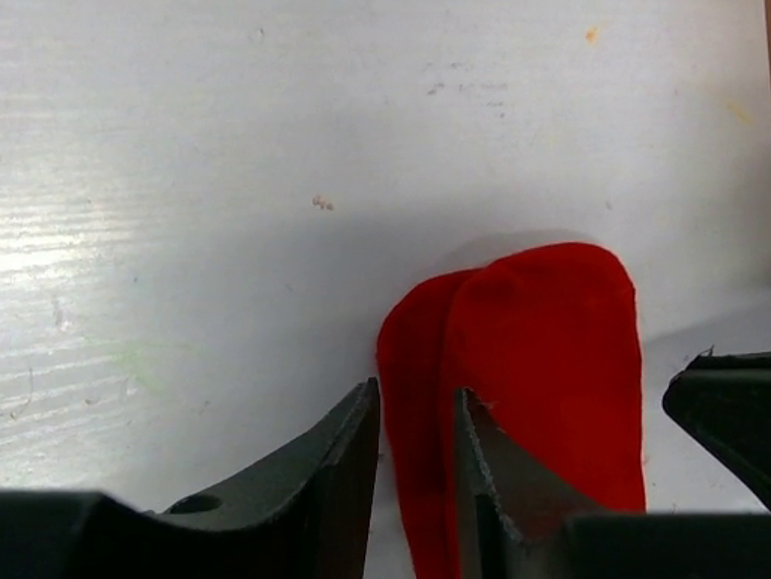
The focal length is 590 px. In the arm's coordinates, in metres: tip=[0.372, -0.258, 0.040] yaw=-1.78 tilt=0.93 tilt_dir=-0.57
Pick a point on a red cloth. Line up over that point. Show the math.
Red cloth: pixel (532, 331)
Going straight down, the gripper lands at: (383, 386)
Offset right in the image ≈ 0.048 m
Offset up in the image ≈ 0.016 m
Image right, in the arm's axes = (cos(yaw), sin(yaw)) = (cos(-1.78), sin(-1.78)) = (-0.208, -0.978)
Image up, in the arm's axes = (-sin(yaw), cos(yaw)) = (0.978, -0.208)
Move = offset right × image right + offset up × image up = 0.048 × (-0.208, -0.978) + 0.016 × (0.978, -0.208) = (0.006, -0.050) m
Target = tip + move = (0.372, -0.258) + (0.006, -0.050) = (0.378, -0.308) m
Distance to move = √(0.006² + (-0.050)²) = 0.050 m
Lined up already (within 0.02 m)? 0.050 ≥ 0.02, so no
